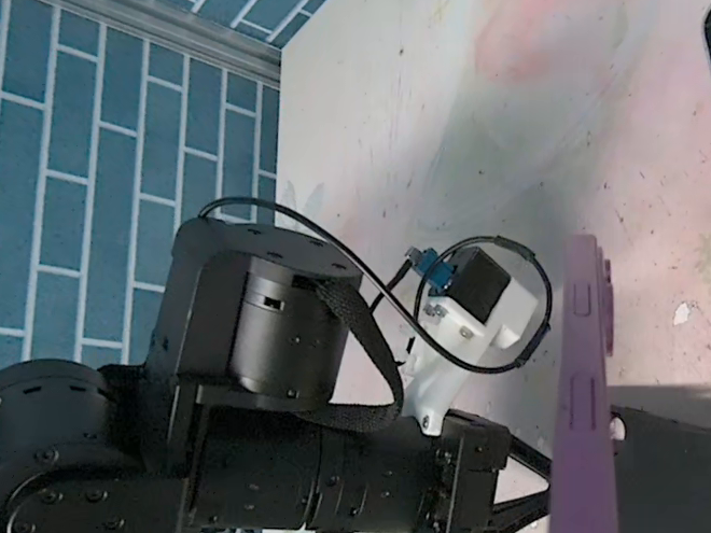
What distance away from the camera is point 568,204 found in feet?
1.50

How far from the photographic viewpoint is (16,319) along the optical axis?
811 mm

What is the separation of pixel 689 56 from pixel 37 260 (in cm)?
65.8

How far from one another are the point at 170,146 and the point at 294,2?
201 mm

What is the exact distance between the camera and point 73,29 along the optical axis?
91.0 cm

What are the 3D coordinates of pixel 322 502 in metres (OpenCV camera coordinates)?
(-0.012, 0.094, 0.315)

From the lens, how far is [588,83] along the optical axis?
46.1cm

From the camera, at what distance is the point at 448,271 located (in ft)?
1.20

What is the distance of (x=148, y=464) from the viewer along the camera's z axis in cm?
28.6

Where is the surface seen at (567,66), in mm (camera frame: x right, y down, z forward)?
(142, -122, 483)

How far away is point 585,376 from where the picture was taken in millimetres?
99

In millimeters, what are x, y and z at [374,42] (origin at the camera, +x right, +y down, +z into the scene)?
(29, -191, 745)

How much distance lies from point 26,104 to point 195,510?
0.66 m

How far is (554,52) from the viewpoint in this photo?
0.50 m

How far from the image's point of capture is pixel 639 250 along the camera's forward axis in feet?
1.30

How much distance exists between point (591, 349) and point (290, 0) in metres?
0.84
